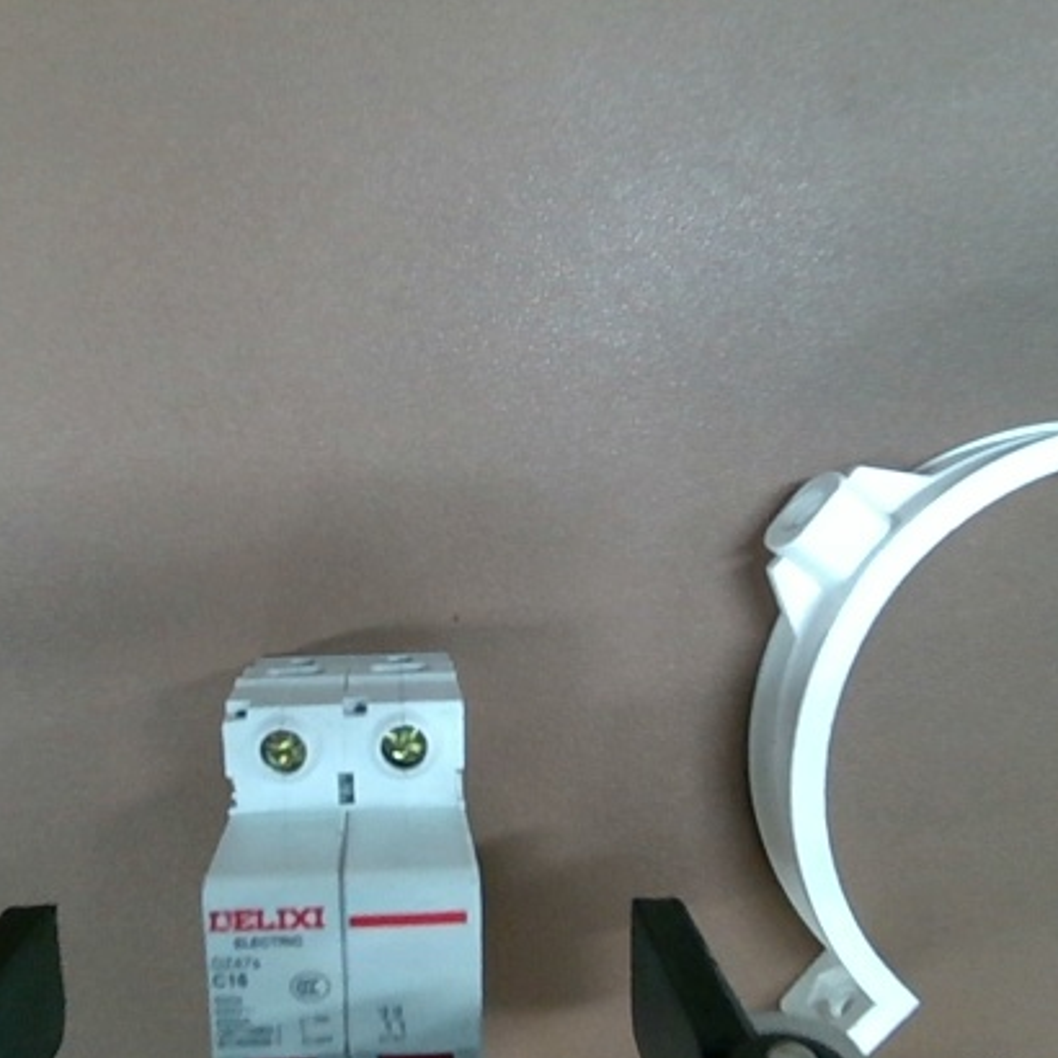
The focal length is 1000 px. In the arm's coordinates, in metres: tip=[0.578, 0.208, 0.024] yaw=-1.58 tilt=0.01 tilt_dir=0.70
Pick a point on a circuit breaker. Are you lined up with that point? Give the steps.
Circuit breaker: at (344, 950)
Spot straight below the gripper: (345, 922)
Offset right in the image ≈ 0.003 m
Offset up in the image ≈ 0.014 m, after correcting for the viewing angle (in raw pixels, the point is below the landing spot)
Image right, in the arm's axes = (cos(yaw), sin(yaw)) = (cos(-1.58), sin(-1.58)) = (-0.009, -1.000)
Image up, in the arm's axes = (-sin(yaw), cos(yaw)) = (1.000, -0.009)
Move = offset right × image right + offset up × image up = 0.003 × (-0.009, -1.000) + 0.014 × (1.000, -0.009) = (0.014, -0.003) m
Target = tip + move = (0.578, 0.208) + (0.014, -0.003) = (0.592, 0.205) m
Distance to move = √(0.014² + (-0.003)²) = 0.014 m
Lined up (within 0.02 m)? 0.014 < 0.02, so yes
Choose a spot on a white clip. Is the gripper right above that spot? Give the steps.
White clip: at (808, 788)
Spot straight below the gripper: (345, 922)
Offset right in the image ≈ 0.080 m
Offset up in the image ≈ 0.019 m
Image right, in the arm's axes = (cos(yaw), sin(yaw)) = (cos(-1.58), sin(-1.58)) = (-0.009, -1.000)
Image up, in the arm's axes = (-sin(yaw), cos(yaw)) = (1.000, -0.009)
Move = offset right × image right + offset up × image up = 0.080 × (-0.009, -1.000) + 0.019 × (1.000, -0.009) = (0.018, -0.080) m
Target = tip + move = (0.578, 0.208) + (0.018, -0.080) = (0.596, 0.128) m
Distance to move = √(0.018² + (-0.080)²) = 0.082 m
Lined up (within 0.02 m)? 0.082 ≥ 0.02, so no
